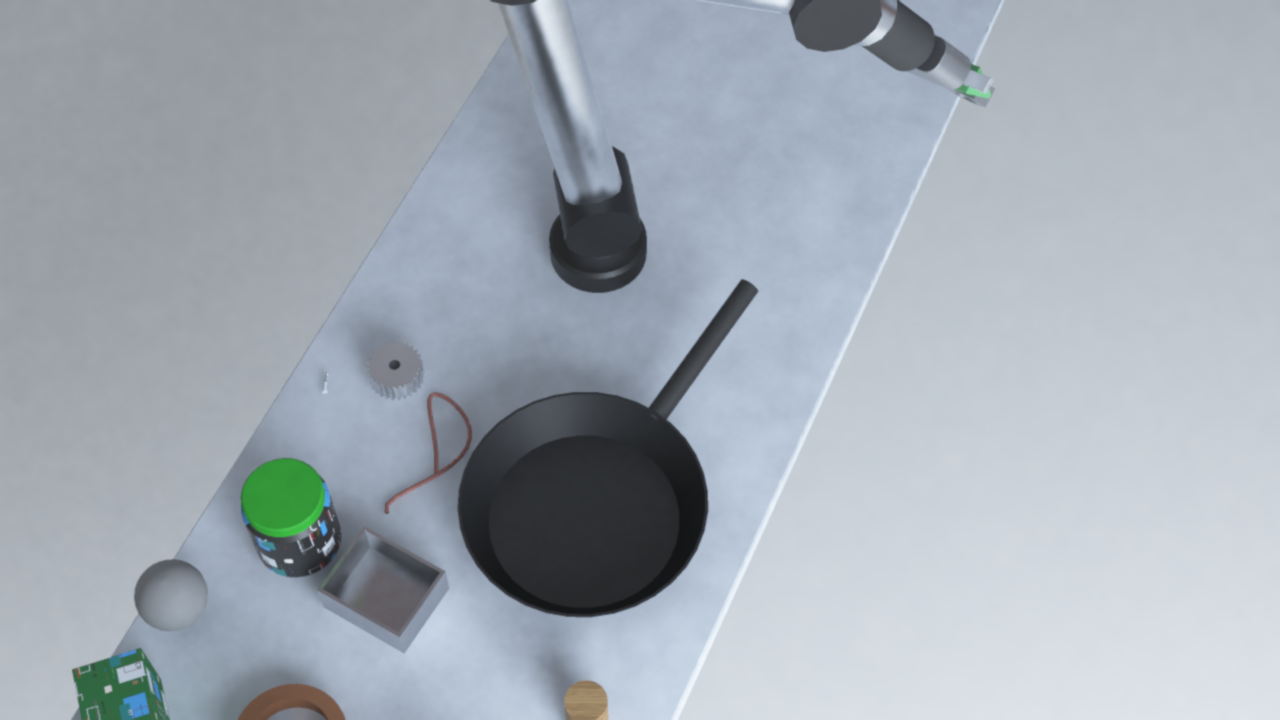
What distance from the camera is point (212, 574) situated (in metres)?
1.689

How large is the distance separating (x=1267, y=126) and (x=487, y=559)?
1.649 meters

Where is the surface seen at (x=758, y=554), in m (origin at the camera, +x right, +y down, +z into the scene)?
(0.159, 0.262, 2.367)

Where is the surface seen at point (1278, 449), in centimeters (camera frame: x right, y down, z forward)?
(89.0, 12.5, 245.2)

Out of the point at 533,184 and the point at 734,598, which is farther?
the point at 734,598

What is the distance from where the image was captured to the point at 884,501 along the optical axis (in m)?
2.408

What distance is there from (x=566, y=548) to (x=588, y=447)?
0.368ft

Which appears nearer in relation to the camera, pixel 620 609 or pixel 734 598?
pixel 620 609

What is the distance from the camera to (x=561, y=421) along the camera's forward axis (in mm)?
1753

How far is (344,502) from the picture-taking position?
1.729 meters

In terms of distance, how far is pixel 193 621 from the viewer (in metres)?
1.636

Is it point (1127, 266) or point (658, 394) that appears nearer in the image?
point (658, 394)

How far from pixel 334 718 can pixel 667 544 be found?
354 millimetres

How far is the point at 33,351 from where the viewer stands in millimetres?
2524

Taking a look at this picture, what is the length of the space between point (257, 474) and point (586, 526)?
0.318 metres

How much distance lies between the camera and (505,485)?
1735 millimetres

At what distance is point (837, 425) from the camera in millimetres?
2468

